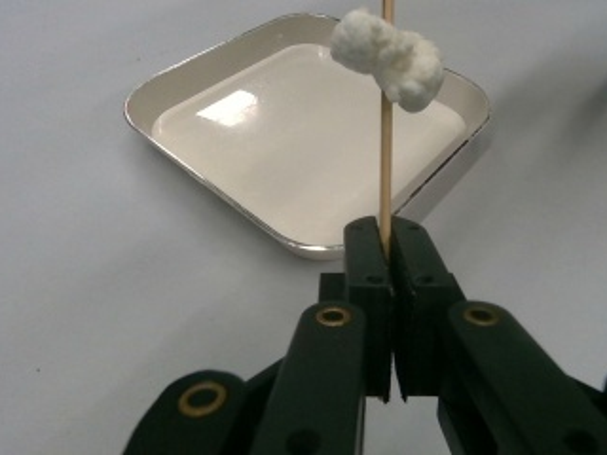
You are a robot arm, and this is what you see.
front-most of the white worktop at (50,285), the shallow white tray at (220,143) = The white worktop.
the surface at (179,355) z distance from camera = 0.151 m.
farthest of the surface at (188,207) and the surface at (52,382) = The surface at (188,207).
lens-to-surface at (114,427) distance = 0.137 m.
